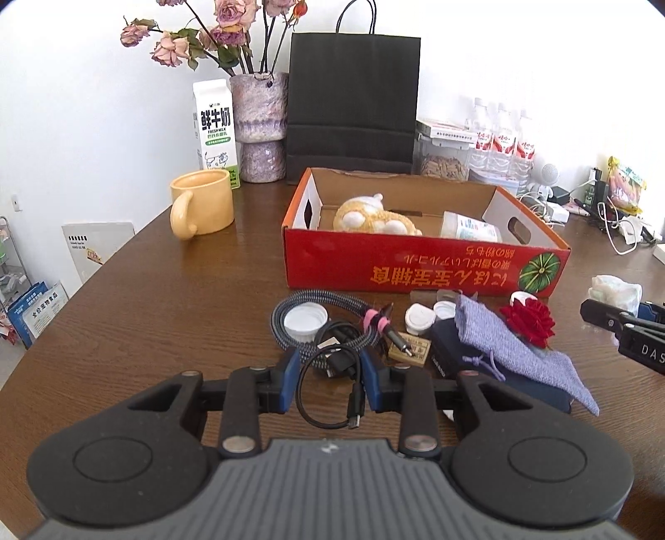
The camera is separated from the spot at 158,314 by 11.2 in.
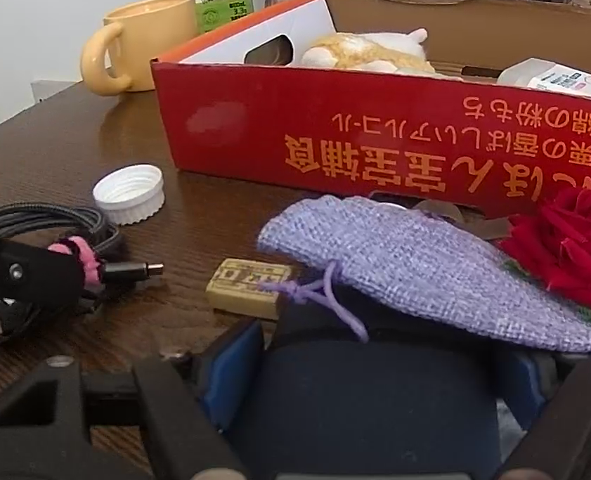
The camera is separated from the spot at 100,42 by 16.4 in.
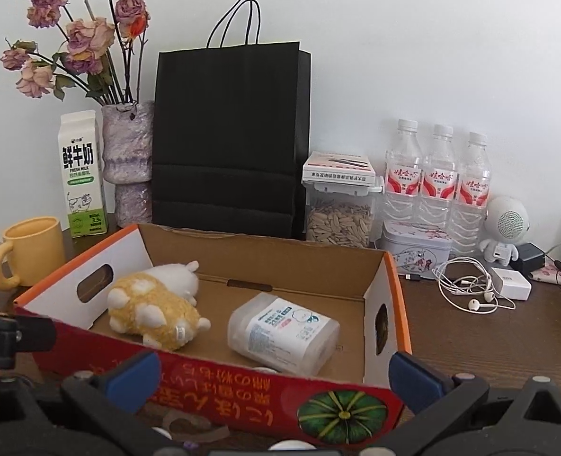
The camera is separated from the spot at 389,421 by 7.7 in.
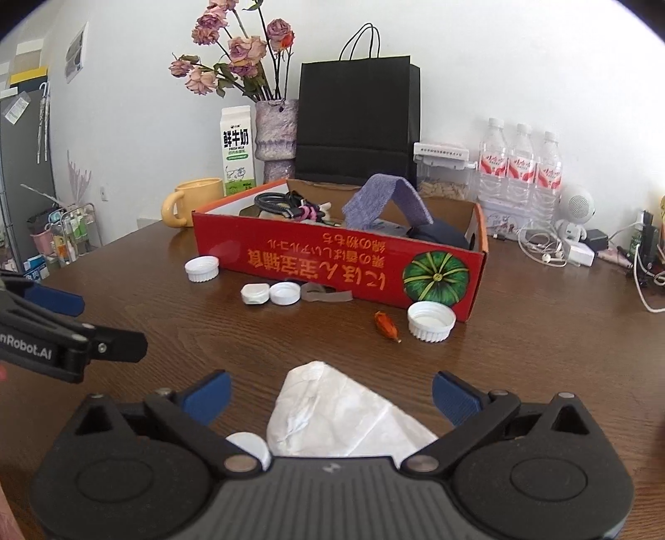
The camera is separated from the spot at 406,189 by 10.9 in.
